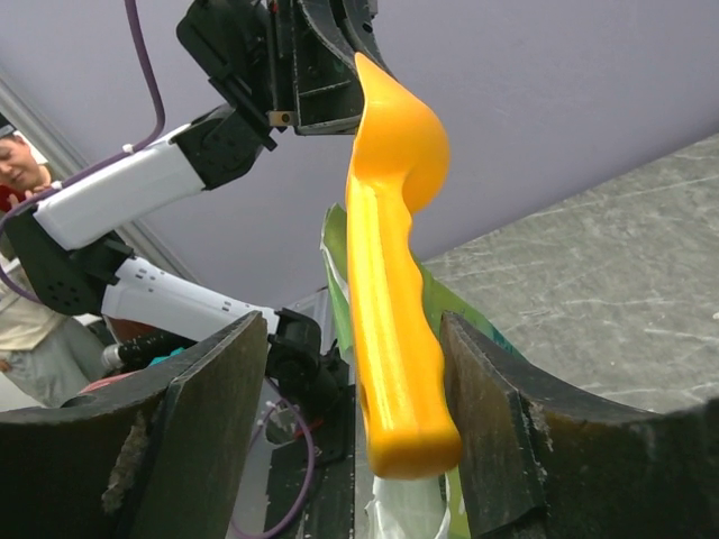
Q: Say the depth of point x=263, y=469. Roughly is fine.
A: Maybe 59 cm.
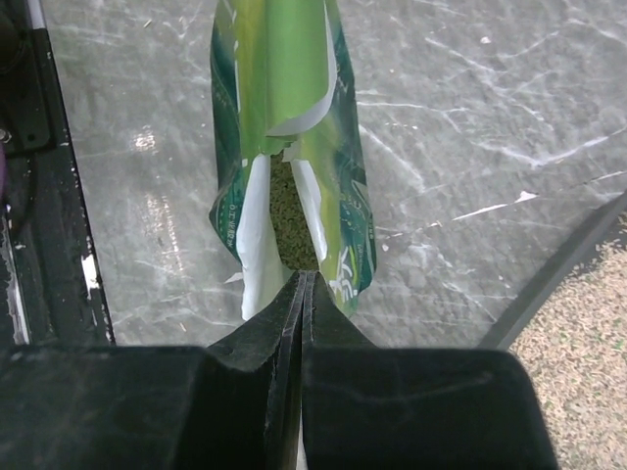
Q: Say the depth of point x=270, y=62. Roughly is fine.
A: Maybe 9 cm.
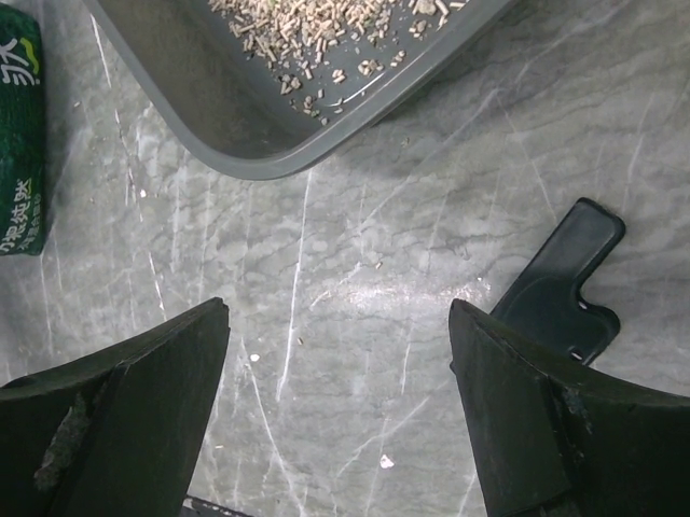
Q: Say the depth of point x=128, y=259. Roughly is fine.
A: Maybe 33 cm.
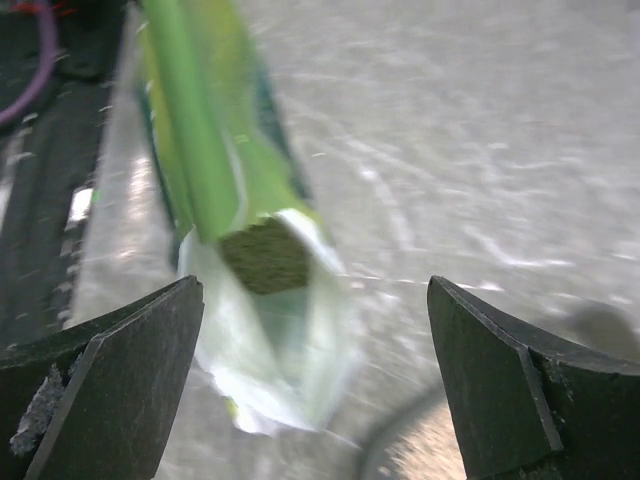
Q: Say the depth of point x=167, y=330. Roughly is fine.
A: Maybe 12 cm.
